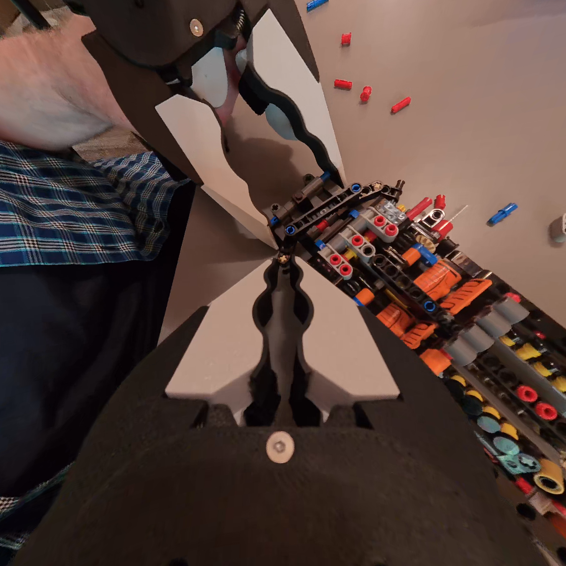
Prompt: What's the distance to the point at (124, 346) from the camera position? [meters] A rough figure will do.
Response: 0.21 m

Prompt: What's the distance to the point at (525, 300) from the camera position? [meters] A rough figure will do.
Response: 0.11 m

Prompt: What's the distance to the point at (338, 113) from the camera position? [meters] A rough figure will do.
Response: 0.20 m

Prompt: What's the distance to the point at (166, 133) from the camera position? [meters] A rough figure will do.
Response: 0.12 m

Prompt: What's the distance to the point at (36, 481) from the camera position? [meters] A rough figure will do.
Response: 0.16 m

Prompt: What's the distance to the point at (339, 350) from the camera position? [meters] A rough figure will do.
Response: 0.08 m

